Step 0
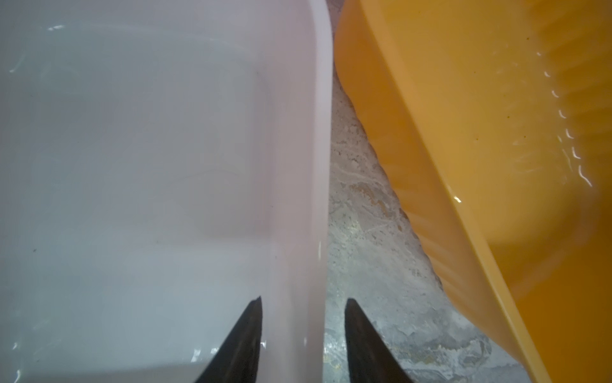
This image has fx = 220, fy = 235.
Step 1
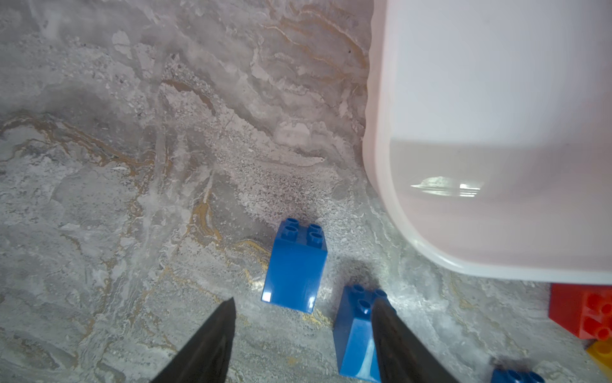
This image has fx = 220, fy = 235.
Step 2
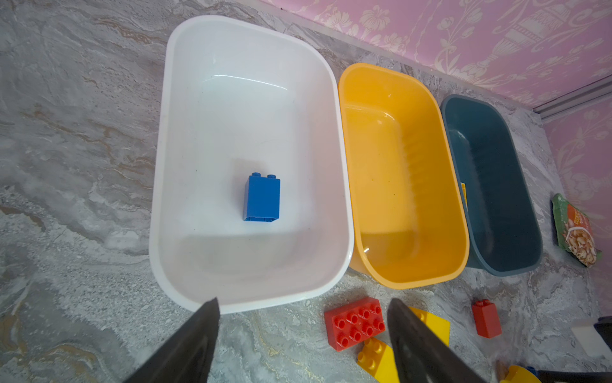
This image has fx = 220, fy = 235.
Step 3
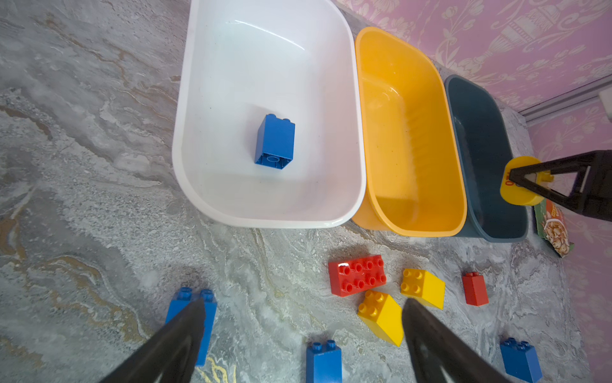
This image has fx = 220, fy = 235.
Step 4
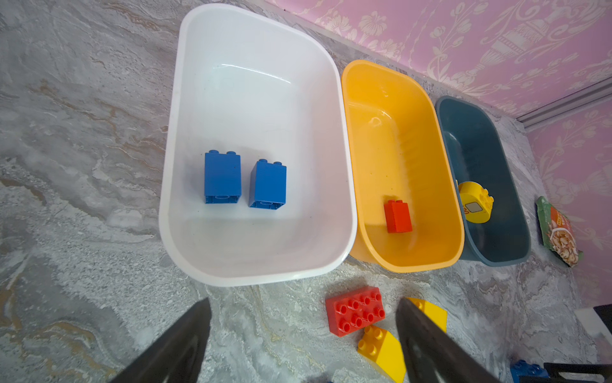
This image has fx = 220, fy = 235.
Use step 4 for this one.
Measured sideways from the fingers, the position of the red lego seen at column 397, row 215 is 5.2 inches to the right.
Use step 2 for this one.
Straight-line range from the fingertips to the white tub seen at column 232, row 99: 9.3 inches.
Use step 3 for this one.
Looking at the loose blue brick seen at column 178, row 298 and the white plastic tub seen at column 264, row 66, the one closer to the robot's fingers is the loose blue brick.
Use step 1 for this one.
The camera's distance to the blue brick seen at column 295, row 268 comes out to 4.9 inches.
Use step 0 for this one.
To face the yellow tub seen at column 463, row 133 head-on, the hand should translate 4.4 inches to the right and 2.1 inches up.
